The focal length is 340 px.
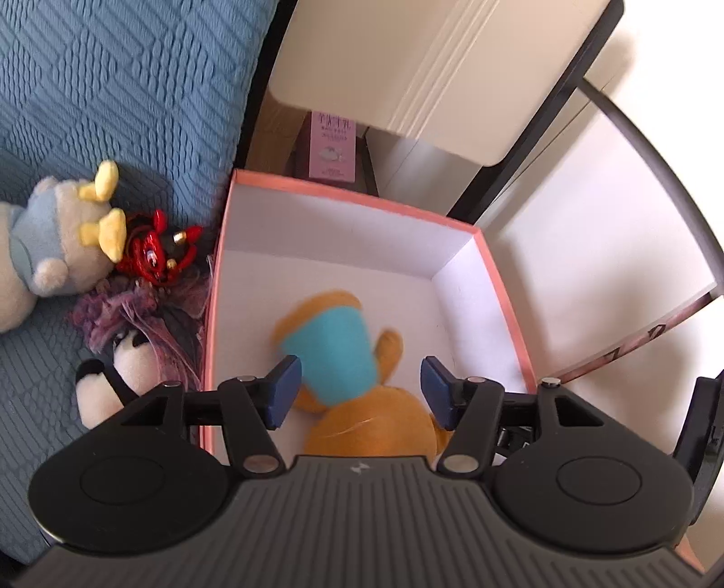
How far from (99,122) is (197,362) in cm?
23.7

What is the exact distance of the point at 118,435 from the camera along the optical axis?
6.1 cm

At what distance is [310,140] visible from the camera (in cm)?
91.9

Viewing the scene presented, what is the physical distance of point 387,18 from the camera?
0.21 metres

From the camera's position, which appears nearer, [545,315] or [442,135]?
[442,135]

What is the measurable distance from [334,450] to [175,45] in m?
0.35

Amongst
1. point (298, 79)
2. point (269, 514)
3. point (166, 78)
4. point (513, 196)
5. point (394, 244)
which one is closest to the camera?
point (269, 514)

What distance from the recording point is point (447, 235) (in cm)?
41.0

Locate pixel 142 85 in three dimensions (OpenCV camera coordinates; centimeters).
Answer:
(-17.3, -16.8, 18.5)

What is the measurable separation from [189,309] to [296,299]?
5.05 inches

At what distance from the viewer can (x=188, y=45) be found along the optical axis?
16.8cm

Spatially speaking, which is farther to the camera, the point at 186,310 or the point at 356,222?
the point at 356,222

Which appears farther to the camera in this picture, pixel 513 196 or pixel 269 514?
pixel 513 196

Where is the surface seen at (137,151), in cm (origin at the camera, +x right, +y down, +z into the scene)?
(-20.2, -13.1, 23.3)

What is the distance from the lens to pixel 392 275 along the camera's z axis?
18.08 inches

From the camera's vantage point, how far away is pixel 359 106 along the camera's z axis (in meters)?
0.29

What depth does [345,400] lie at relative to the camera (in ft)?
0.94

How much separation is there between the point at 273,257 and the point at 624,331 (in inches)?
17.34

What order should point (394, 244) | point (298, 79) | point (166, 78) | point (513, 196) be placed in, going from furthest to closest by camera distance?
point (513, 196)
point (394, 244)
point (298, 79)
point (166, 78)

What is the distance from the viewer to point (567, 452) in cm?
5.9

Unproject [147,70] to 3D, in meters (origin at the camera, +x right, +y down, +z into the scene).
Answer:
(-0.165, -0.175, 0.176)

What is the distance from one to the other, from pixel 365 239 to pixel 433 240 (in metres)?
0.09

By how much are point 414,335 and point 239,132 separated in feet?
1.02
